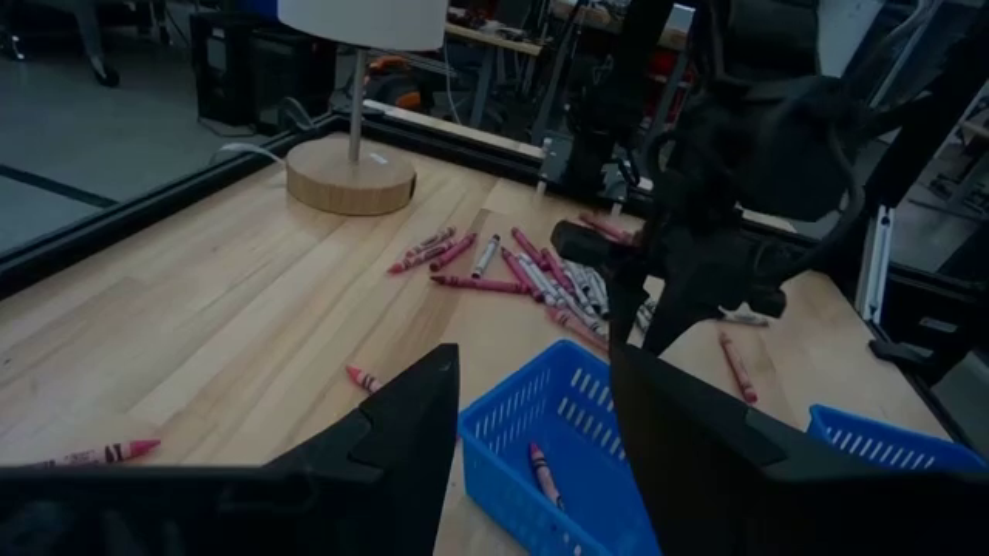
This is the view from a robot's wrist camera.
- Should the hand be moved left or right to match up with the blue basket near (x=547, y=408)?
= right
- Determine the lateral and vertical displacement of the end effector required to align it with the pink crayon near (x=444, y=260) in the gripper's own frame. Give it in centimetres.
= left 6.3 / down 9.0
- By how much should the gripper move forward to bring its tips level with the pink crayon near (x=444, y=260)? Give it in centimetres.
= 36.7
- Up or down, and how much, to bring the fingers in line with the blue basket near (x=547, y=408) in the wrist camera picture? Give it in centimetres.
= down 13.9
